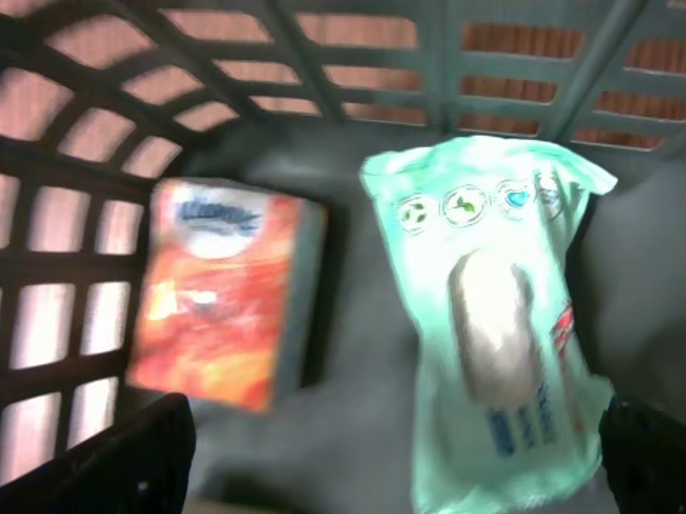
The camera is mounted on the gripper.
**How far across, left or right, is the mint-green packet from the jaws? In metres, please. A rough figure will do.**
0.03 right

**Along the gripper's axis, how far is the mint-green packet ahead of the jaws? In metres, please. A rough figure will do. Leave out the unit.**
0.06

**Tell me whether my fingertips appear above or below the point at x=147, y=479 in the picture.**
above

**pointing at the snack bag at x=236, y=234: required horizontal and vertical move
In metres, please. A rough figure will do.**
0.05 left, 0.01 up

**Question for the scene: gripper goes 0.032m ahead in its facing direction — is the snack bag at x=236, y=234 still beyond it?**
yes

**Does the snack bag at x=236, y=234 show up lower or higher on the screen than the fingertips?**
higher

